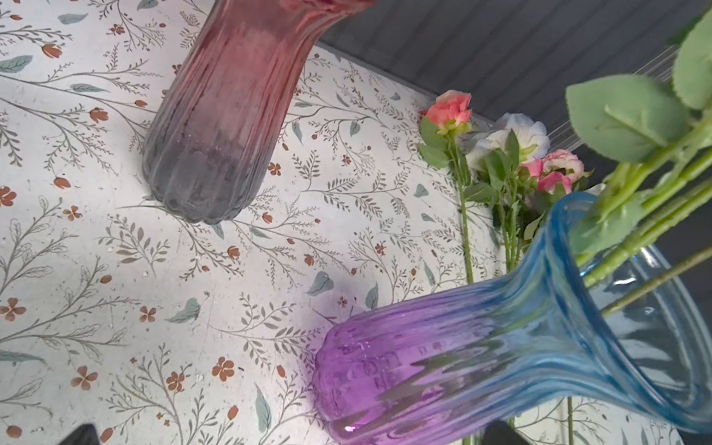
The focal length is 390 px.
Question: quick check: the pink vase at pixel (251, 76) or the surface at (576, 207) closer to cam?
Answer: surface at (576, 207)

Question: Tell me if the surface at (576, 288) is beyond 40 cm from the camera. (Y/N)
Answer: N

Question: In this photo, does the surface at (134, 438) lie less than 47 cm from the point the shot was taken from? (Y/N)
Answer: Y

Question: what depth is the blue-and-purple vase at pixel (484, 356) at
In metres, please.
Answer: 0.216

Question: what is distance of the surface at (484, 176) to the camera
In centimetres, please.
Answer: 62.9

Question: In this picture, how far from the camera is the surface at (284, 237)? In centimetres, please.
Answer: 36.9

